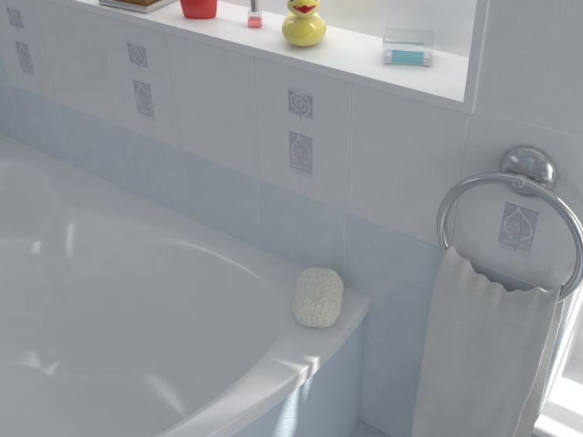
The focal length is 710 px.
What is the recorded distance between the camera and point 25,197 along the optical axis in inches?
87.5

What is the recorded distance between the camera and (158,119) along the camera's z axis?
185 centimetres

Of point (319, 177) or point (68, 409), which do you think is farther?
point (68, 409)

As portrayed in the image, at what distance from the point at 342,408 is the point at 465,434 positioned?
324mm

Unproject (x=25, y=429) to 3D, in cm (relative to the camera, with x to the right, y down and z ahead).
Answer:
(-72, 57, 191)

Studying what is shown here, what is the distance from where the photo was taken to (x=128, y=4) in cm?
173

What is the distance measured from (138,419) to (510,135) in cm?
126

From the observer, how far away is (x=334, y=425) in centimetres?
178

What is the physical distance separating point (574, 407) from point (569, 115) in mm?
712

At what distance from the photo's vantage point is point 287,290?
5.65 feet

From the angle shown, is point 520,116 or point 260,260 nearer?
point 520,116

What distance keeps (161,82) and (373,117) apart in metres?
0.62

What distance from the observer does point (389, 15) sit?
1515mm

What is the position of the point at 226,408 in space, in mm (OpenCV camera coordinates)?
(-131, 384, 1424)

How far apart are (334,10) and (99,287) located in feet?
3.33

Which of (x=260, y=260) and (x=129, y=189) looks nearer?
(x=260, y=260)

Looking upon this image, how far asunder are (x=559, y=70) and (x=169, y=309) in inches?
48.3

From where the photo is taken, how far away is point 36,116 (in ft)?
7.27

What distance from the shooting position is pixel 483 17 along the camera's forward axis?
119 centimetres

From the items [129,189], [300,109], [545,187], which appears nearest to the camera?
[545,187]

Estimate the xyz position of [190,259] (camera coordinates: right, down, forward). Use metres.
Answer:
(-0.27, 0.11, 1.90)

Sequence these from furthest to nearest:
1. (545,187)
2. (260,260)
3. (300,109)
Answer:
(260,260), (300,109), (545,187)

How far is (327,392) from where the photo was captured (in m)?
1.67
